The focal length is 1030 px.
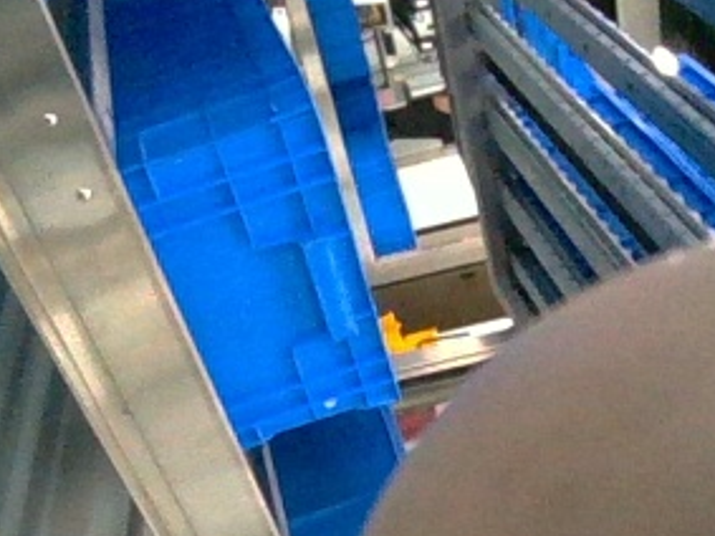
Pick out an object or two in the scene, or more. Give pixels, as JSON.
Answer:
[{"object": "tray", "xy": [332, 481]}]

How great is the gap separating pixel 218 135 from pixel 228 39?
0.154 m

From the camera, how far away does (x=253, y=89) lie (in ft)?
2.636

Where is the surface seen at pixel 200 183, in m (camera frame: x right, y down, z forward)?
(-0.120, -0.064, 0.791)

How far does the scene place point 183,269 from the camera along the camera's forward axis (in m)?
0.829

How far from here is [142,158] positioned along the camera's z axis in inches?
30.72

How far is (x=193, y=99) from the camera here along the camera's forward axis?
2.696 ft

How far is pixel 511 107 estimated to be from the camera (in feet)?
4.551

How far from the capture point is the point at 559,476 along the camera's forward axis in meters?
0.076

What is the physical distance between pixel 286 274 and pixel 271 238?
0.130 feet

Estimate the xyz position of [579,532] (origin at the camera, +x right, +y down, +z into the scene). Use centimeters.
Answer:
(1.6, 1.9, 7.3)

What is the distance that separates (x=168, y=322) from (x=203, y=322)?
91mm

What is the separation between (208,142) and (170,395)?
0.661 ft

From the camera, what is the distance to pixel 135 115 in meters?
0.823

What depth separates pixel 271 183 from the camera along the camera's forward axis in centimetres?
80.2
